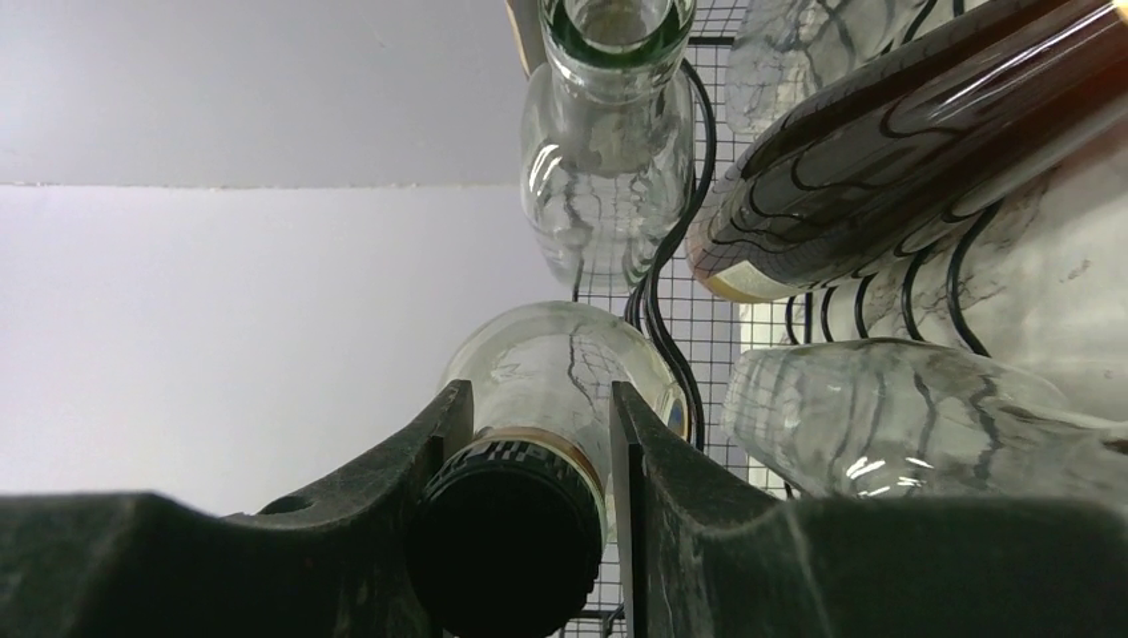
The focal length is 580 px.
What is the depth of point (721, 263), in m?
0.297
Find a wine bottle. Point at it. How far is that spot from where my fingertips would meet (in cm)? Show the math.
Where the fingertips would meet: at (546, 396), depth ≈ 14.9 cm
Wine bottle: at (957, 116), depth ≈ 14.3 cm
Ahead = object depth - fingertip depth = 14.3 - 14.9 = -0.6 cm
Right of the fingertips ≈ 10.3 cm
Down from the fingertips ≈ -7.0 cm
Total distance = sqrt(ahead^2 + right^2 + down^2) = sqrt((-0.6)^2 + 10.3^2 + (-7.0)^2) = 12.5 cm
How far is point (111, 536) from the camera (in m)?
0.033
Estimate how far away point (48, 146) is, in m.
0.589
